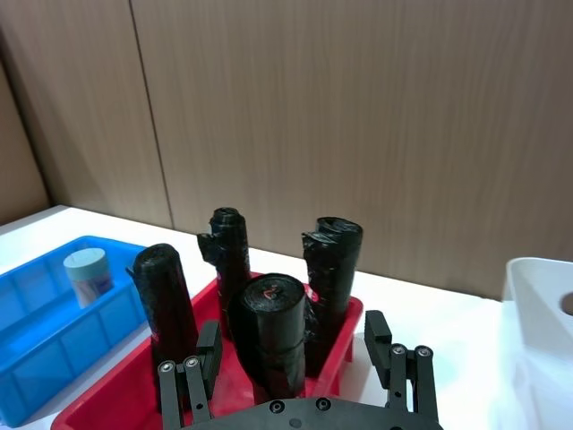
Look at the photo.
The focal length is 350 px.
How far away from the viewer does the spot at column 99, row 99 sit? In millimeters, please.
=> 688 millimeters.
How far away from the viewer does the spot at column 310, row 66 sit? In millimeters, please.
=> 477 millimeters.
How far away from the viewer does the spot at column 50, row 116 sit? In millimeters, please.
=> 778 millimeters.
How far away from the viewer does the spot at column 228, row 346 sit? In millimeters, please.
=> 416 millimeters.
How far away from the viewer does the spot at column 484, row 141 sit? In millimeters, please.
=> 416 millimeters.
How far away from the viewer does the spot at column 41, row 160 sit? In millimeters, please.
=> 859 millimeters.
